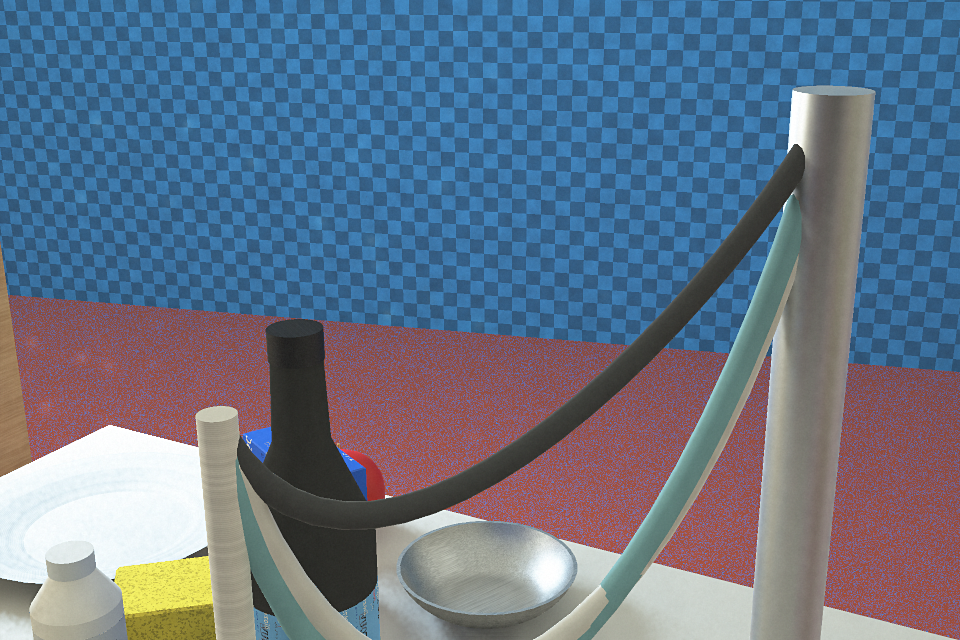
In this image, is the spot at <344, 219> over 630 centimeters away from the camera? no
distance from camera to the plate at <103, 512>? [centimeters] 103.3 centimeters
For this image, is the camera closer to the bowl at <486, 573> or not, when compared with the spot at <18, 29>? yes
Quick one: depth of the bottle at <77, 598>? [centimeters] 72.8 centimeters
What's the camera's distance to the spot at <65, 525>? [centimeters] 101.0 centimeters
